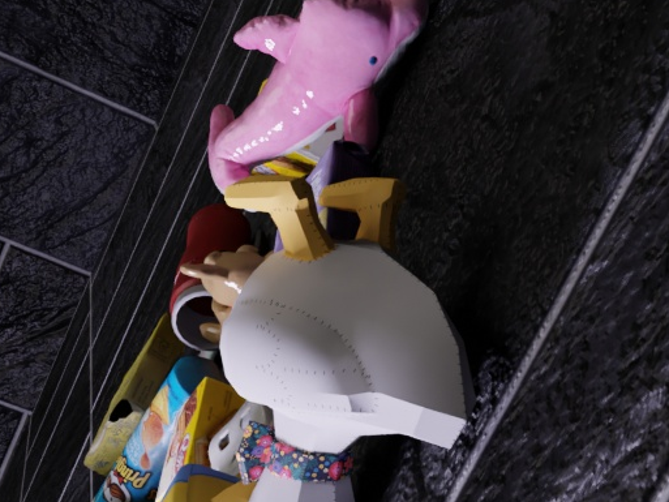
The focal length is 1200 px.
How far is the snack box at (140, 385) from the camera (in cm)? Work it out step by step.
Opposite edges: (173, 333), (88, 469)
True size parallel to the image plane ≈ 18.4 cm
Size in the image = sqrt((173 - 88)^2 + (469 - 333)^2) = 160 px
Depth = focal length * true size / size in the image = 1200 * 18.4 / 160 = 138.0 cm
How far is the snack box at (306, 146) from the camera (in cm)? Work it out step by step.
Opposite edges: (251, 172), (343, 118)
True size parallel to the image plane ≈ 11.6 cm
Size in the image = sqrt((343 - 251)^2 + (172 - 118)^2) = 107 px
Depth = focal length * true size / size in the image = 1200 * 11.6 / 107 = 130.1 cm
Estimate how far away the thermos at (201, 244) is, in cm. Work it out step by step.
Opposite edges: (232, 207), (180, 342)
True size parallel to the image plane ≈ 16.2 cm
Size in the image = sqrt((232 - 180)^2 + (342 - 207)^2) = 145 px
Depth = focal length * true size / size in the image = 1200 * 16.2 / 145 = 134.1 cm
